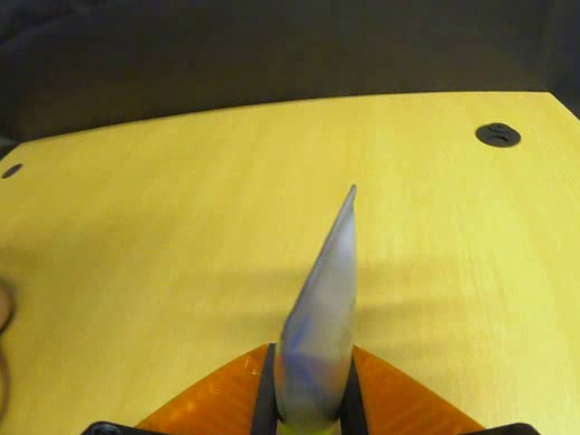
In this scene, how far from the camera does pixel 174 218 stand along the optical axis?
1.169 ft

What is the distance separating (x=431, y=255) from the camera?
26.3 cm

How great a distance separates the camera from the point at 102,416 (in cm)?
19.8

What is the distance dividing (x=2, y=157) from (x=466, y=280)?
0.981 meters

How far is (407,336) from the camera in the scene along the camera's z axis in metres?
0.215

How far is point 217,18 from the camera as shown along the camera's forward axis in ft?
1.343

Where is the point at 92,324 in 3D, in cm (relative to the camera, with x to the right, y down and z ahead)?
(-17.2, 10.8, 26.7)

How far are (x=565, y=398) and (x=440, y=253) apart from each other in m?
0.161

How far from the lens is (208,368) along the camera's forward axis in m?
0.222

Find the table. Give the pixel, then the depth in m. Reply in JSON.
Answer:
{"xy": [484, 266], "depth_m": 0.242}

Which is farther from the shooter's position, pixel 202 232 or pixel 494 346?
pixel 202 232

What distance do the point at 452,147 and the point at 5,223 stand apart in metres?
0.664

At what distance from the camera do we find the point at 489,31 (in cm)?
37.5

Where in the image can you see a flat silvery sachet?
(327, 288)

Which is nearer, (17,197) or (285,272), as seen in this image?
(285,272)

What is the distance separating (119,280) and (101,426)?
0.256 m

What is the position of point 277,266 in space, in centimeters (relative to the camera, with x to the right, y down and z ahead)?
(-1.0, 4.4, 28.3)

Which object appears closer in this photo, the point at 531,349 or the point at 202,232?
the point at 531,349

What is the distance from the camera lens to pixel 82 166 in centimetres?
50.1
